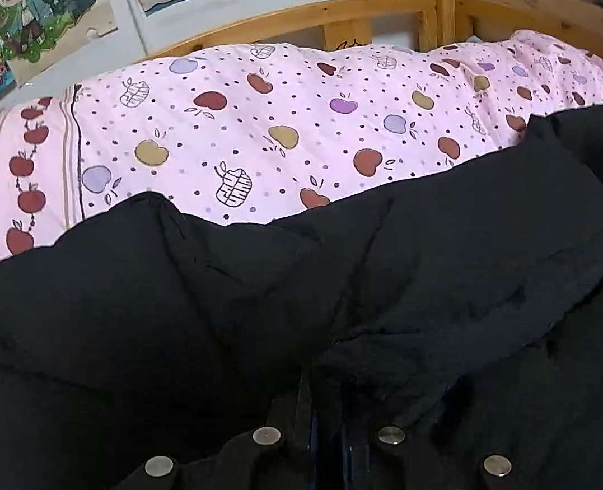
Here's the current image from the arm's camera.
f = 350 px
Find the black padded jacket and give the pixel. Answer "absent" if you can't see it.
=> <174, 316>
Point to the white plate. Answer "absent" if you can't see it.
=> absent
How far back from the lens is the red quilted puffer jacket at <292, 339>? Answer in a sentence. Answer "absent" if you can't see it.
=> absent
